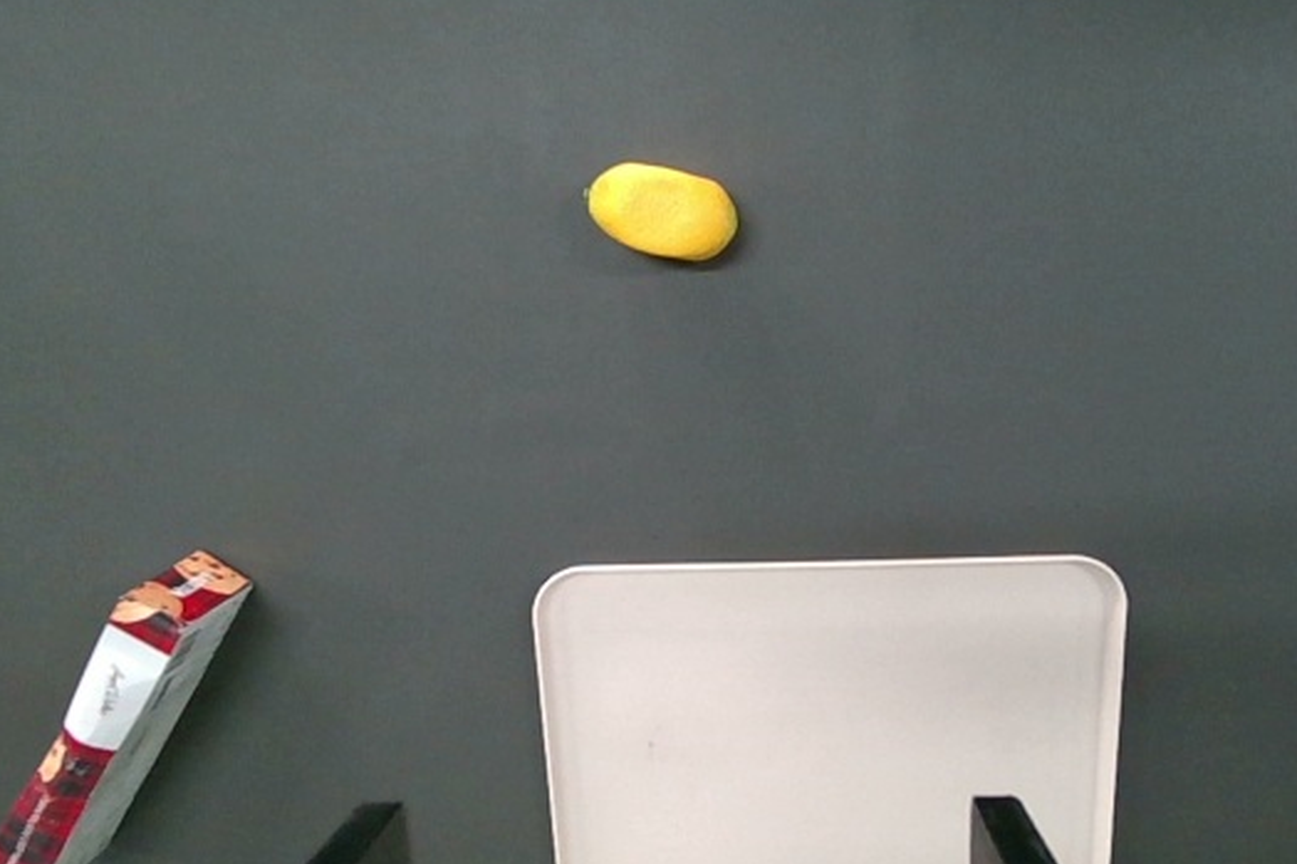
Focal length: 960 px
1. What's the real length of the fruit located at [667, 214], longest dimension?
approx. 89 mm
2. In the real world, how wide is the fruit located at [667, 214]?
approx. 50 mm
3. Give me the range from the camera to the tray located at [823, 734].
approx. 635 mm
